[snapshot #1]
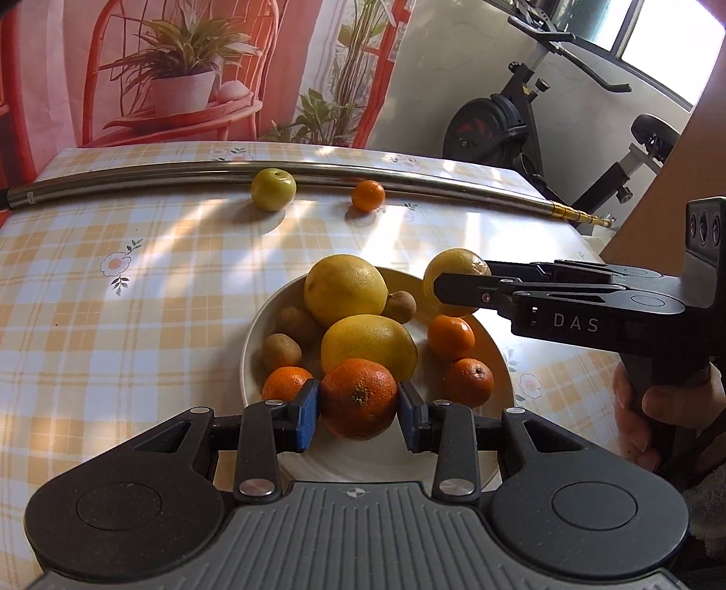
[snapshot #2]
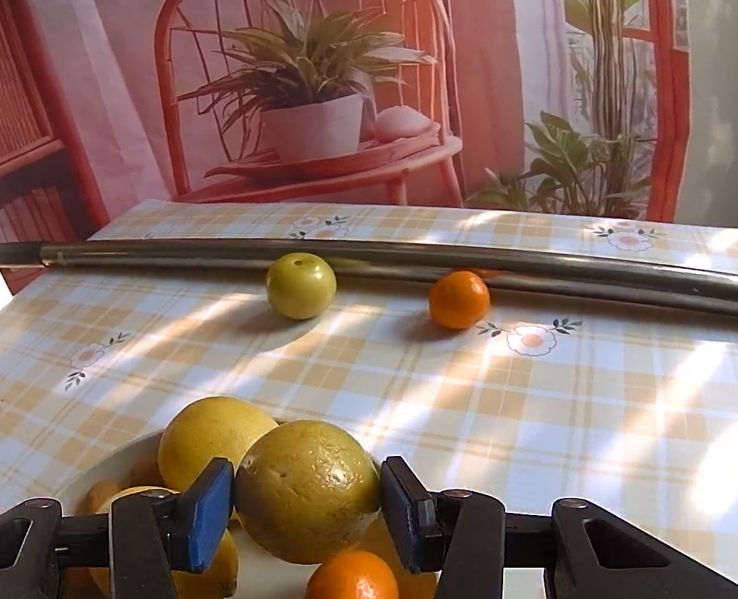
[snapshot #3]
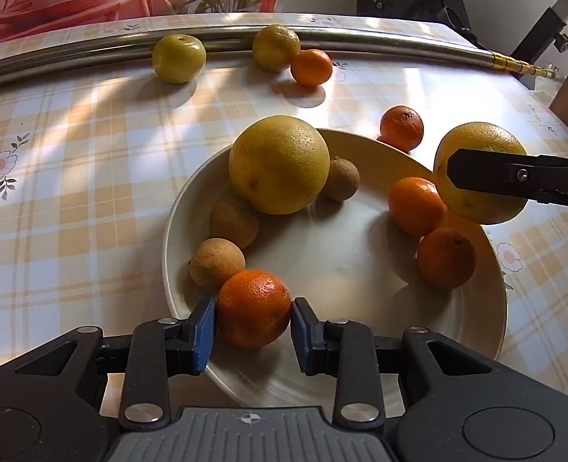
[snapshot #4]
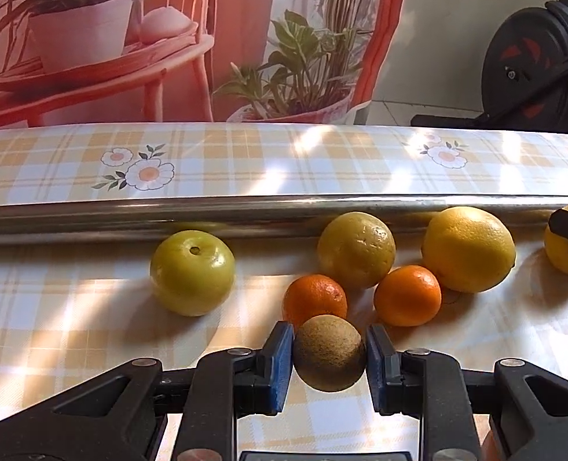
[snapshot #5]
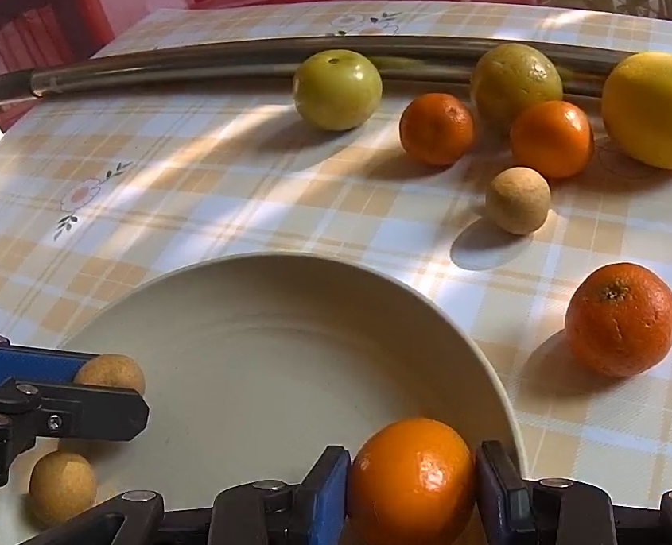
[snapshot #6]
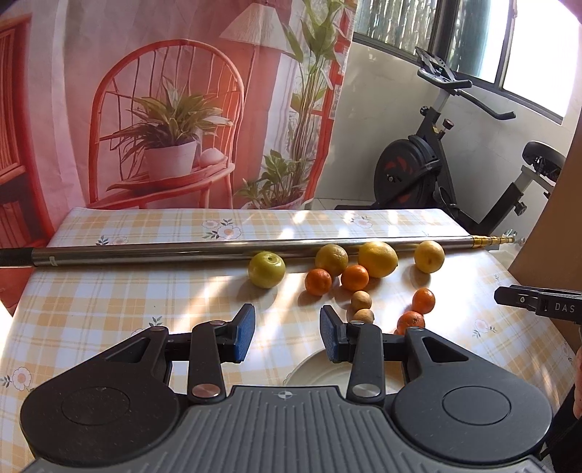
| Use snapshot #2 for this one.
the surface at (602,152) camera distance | 33 inches |
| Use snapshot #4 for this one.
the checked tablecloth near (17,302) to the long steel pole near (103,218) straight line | 3 inches |
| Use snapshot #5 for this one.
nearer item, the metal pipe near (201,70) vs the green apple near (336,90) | the green apple |
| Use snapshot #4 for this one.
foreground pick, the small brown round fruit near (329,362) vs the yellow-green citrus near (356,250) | the small brown round fruit |
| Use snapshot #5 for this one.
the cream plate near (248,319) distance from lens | 9 inches |
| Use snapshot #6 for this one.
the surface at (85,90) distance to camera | 13 inches |
